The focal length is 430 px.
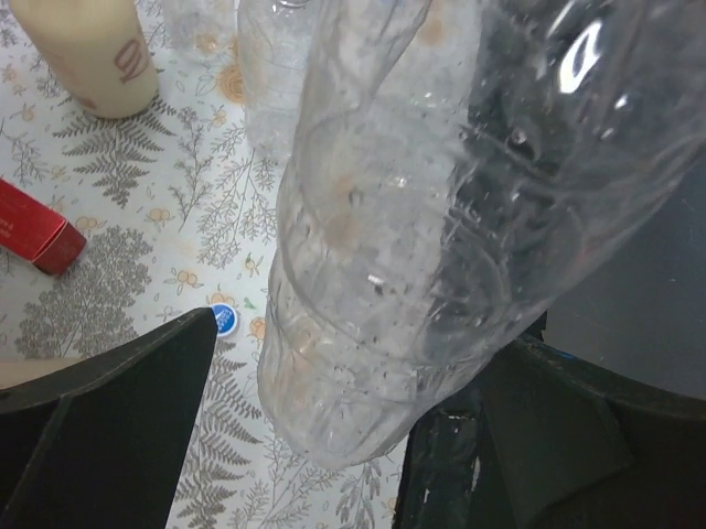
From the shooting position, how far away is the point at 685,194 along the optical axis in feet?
1.705

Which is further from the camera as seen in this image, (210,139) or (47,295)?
(210,139)

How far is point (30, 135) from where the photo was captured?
0.372 meters

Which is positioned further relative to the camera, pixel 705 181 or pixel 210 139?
pixel 705 181

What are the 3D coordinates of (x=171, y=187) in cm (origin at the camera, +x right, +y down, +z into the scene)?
(-15.6, -7.3, 38.9)

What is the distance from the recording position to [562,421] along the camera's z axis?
0.088 meters

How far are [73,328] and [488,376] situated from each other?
1.132 feet

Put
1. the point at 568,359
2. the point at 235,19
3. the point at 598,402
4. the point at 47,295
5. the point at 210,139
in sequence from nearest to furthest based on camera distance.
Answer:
1. the point at 598,402
2. the point at 568,359
3. the point at 47,295
4. the point at 210,139
5. the point at 235,19

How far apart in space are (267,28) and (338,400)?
0.230 m

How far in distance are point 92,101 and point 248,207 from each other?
0.503 feet

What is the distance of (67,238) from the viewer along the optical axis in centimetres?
33.3

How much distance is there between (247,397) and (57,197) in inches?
9.30

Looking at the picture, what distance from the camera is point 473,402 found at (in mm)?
415

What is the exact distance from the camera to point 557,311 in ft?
1.482

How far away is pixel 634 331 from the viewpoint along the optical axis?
0.468 meters

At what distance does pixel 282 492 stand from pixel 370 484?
7.6 centimetres

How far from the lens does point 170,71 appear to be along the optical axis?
1.342 feet

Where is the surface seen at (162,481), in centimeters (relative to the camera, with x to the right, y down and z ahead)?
(-4.7, 5.5, 11.1)

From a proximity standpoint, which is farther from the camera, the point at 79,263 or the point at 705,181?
the point at 705,181

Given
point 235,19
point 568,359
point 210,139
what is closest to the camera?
point 568,359

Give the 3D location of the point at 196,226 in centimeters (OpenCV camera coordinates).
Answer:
(-13.2, -3.8, 38.8)

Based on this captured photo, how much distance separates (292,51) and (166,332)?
21.3cm

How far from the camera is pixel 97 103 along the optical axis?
14.08 inches
